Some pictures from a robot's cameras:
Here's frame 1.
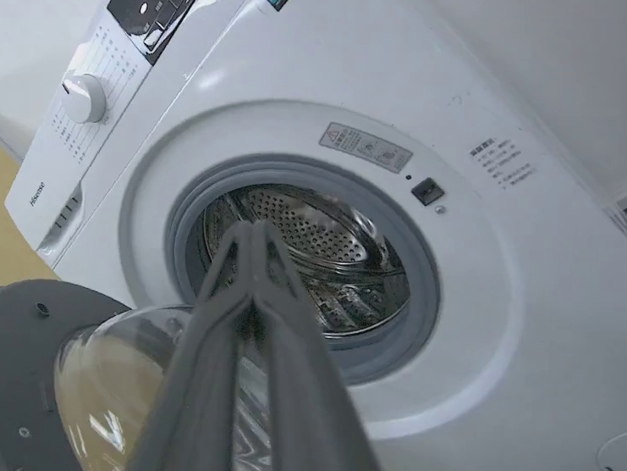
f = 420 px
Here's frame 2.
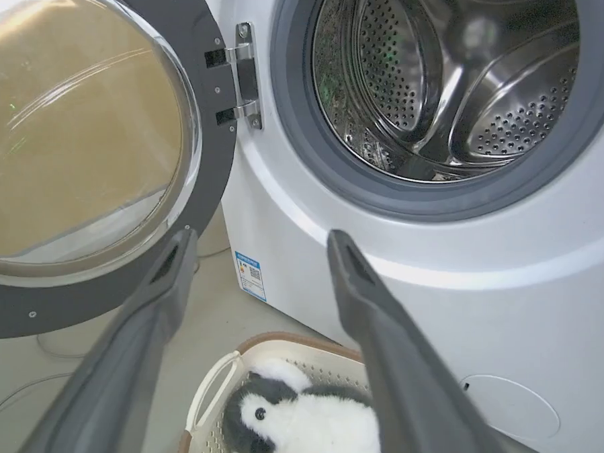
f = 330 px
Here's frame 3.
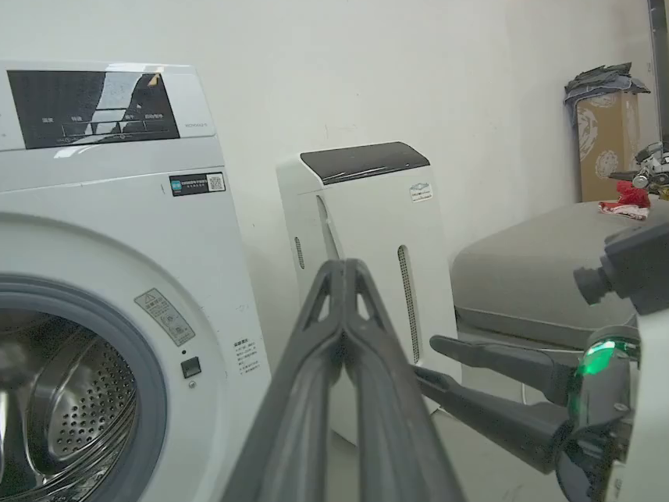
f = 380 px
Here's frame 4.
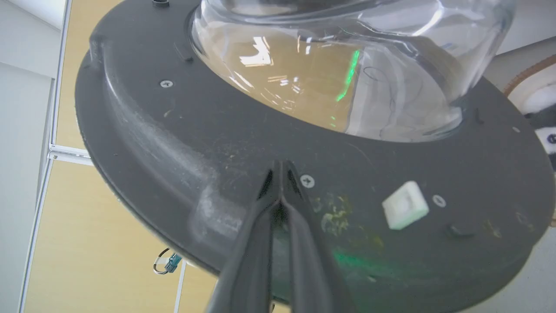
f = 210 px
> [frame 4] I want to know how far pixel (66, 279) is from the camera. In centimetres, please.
The estimated depth of pixel (66, 279) from the camera is 71.0 centimeters.
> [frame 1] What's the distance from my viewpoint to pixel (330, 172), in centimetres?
From where the picture was taken, pixel (330, 172) is about 43.0 centimeters away.
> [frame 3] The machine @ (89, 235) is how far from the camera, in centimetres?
Relative to the camera, the machine @ (89, 235) sits at a depth of 41.6 centimeters.
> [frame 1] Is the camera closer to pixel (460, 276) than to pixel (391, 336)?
Yes.
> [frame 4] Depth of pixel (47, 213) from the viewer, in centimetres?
From where the picture was taken, pixel (47, 213) is about 72.6 centimeters away.
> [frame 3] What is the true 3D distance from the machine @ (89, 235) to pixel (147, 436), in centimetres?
The machine @ (89, 235) and pixel (147, 436) are 24.9 centimeters apart.
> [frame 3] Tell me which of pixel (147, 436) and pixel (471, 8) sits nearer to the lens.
Comparing how far pixel (147, 436) and pixel (471, 8) are from the camera, the nearer is pixel (147, 436).
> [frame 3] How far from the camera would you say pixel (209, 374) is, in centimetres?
From where the picture was taken, pixel (209, 374) is about 50.5 centimeters away.
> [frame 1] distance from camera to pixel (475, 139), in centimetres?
From the lens, pixel (475, 139) is about 36.6 centimeters away.
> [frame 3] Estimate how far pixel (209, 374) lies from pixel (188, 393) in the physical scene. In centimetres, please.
Going straight from pixel (188, 393) to pixel (209, 374) covers 3.3 centimeters.
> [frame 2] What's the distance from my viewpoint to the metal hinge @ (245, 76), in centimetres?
Looking through the camera, the metal hinge @ (245, 76) is about 43.9 centimeters away.
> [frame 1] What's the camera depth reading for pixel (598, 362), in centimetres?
Pixel (598, 362) is at a depth of 46.6 centimeters.
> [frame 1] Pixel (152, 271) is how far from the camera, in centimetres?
Pixel (152, 271) has a depth from the camera of 57.6 centimeters.
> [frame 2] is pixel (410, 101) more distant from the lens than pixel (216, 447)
Yes.
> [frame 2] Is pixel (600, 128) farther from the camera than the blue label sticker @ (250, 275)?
No.
